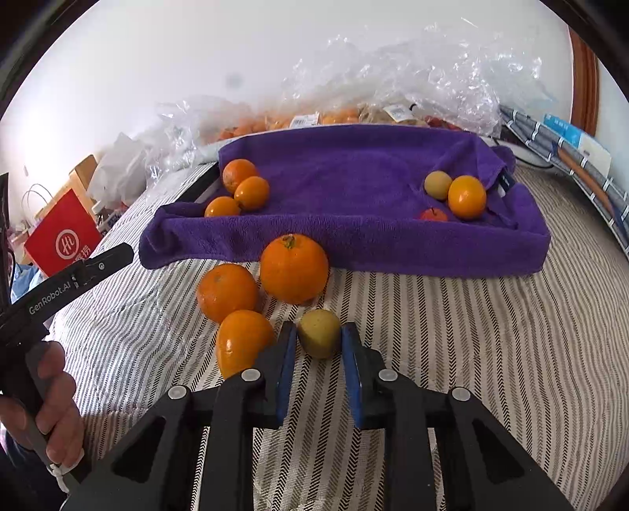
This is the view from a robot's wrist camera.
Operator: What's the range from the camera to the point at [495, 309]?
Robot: Roughly 12 centimetres.
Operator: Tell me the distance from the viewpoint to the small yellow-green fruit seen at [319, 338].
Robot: Roughly 11 centimetres.
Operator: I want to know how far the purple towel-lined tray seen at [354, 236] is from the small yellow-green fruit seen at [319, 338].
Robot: Roughly 6 centimetres.
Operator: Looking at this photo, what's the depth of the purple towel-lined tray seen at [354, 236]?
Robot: Roughly 14 centimetres.
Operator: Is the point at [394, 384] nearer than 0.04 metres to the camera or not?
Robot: No.
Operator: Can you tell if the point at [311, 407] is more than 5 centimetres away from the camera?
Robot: Yes.
